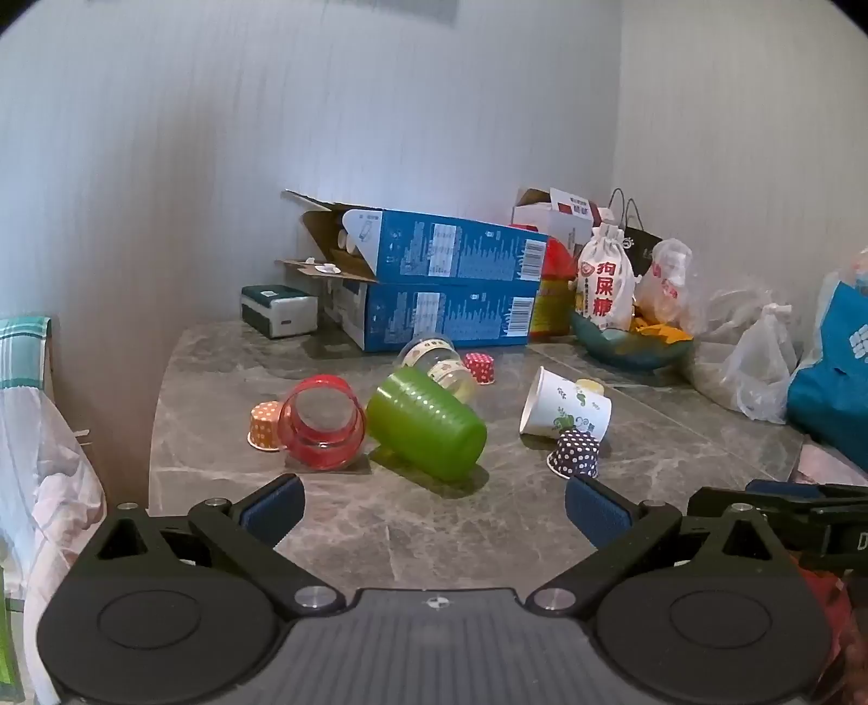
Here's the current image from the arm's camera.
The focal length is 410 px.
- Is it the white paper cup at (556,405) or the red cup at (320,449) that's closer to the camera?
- the red cup
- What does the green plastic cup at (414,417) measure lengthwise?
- ~9.9 cm
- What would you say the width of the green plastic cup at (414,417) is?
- ~6.4 cm
